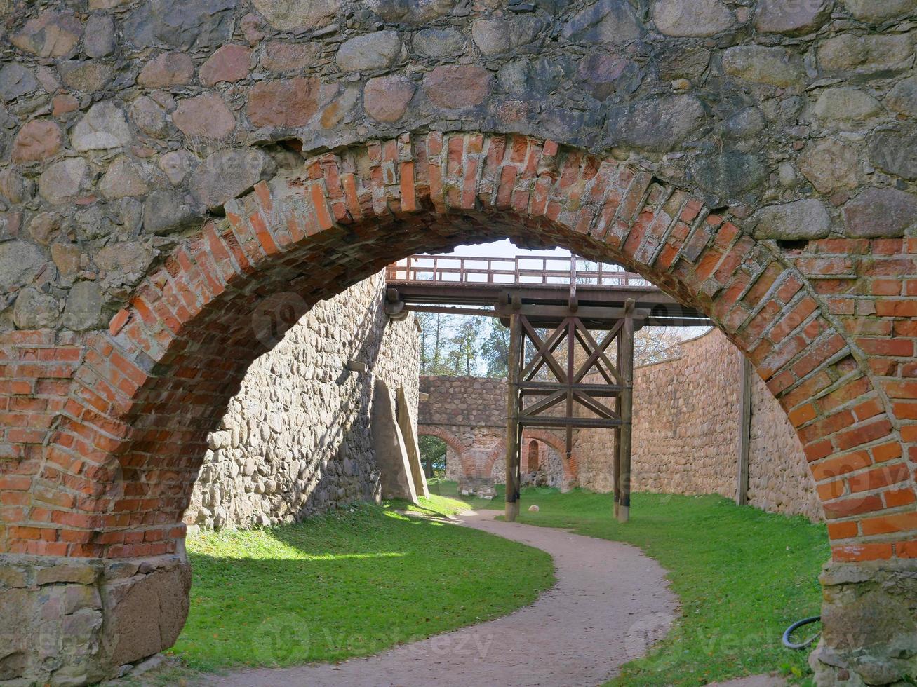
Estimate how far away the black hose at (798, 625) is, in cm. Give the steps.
Endpoints: (781, 640), (820, 620)
True span: about 23.9 cm
Span in the image = sqrt((820 - 781)^2 + (640 - 620)^2) = 44 px
Focal length: about 800 px
Depth = focal length * true span / span in the image = 800 * 23.9 / 44 = 434.5 cm
